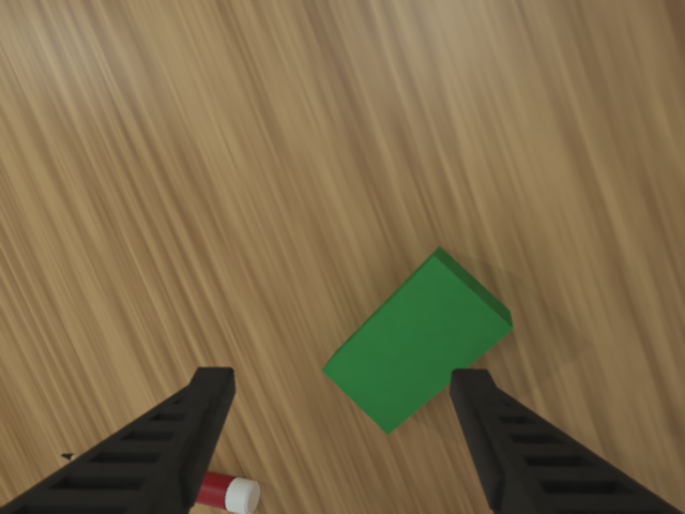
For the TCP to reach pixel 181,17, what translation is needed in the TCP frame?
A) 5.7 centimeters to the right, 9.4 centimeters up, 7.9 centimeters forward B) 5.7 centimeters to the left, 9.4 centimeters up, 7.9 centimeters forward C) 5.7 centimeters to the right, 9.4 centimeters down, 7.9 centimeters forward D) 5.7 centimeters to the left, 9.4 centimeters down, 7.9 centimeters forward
B)
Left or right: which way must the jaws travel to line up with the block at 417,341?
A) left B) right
B)
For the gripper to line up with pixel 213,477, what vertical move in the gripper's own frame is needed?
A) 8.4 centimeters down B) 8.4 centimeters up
A)
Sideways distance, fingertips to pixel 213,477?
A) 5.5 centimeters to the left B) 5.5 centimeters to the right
A)
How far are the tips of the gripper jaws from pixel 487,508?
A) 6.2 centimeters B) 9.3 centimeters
B)
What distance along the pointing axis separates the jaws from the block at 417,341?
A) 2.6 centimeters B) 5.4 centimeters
A)
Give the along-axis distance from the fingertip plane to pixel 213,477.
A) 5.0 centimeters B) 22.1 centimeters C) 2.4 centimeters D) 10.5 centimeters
A)
